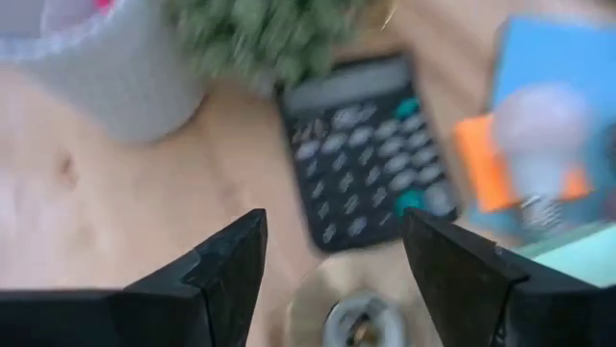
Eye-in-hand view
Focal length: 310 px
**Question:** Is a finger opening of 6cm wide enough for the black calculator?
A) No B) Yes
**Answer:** A)

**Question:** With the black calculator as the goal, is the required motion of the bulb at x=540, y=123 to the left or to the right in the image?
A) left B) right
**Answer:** A)

